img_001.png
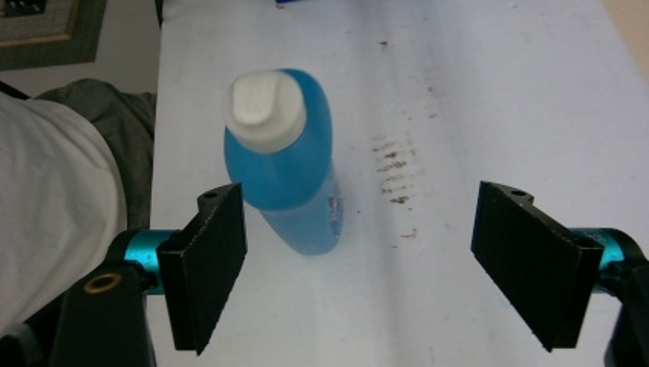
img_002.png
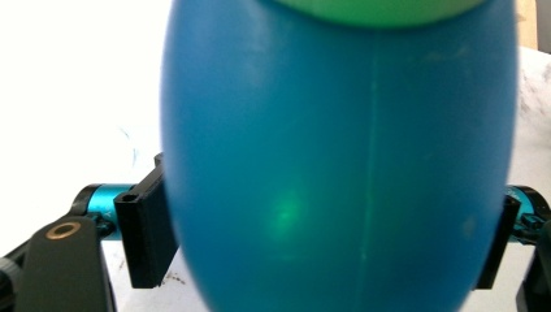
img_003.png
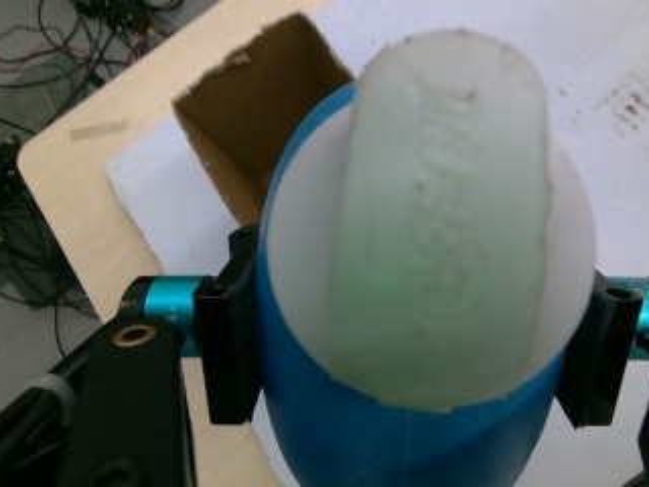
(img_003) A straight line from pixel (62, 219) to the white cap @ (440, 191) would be 51.3 cm long.
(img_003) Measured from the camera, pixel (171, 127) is 46.3 cm away.
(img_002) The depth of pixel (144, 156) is 20.8 cm.
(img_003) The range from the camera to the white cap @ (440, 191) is 5.7 cm.
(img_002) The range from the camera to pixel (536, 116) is 22.9 cm.
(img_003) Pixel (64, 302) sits 122.3 cm from the camera.
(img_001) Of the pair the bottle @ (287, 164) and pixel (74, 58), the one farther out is pixel (74, 58).
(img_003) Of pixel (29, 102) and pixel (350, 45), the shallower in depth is pixel (350, 45).
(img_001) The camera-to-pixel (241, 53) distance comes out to 38.3 cm.
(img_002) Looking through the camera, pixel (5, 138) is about 21.2 cm away.
